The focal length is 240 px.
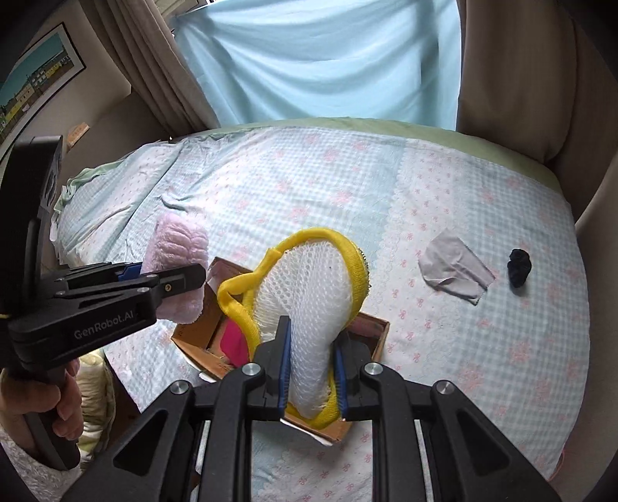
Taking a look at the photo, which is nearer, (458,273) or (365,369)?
(365,369)

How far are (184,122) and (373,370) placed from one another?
4.810 ft

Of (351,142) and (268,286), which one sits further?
(351,142)

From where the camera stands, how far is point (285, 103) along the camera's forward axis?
0.96m

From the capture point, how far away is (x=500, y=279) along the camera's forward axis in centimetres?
34.0

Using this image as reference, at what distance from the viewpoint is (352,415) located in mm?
63

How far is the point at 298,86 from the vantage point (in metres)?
0.84

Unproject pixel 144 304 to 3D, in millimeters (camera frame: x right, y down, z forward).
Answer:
(-79, 19, 92)

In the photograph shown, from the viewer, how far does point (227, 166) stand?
0.73 metres

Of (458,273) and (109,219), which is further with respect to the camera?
(109,219)

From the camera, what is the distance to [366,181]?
53.2cm

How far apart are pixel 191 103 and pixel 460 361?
1.41 meters

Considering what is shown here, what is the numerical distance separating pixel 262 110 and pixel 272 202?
32.44 inches

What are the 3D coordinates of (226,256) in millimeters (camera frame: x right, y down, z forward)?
(-194, -17, 532)

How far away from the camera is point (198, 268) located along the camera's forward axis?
0.16 metres

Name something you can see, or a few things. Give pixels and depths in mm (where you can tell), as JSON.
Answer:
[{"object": "grey cloth", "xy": [452, 270], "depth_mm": 378}, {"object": "yellow-rimmed white mesh pouch", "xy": [313, 294]}]

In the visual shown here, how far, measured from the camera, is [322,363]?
0.09 meters

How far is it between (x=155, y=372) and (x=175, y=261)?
460 millimetres
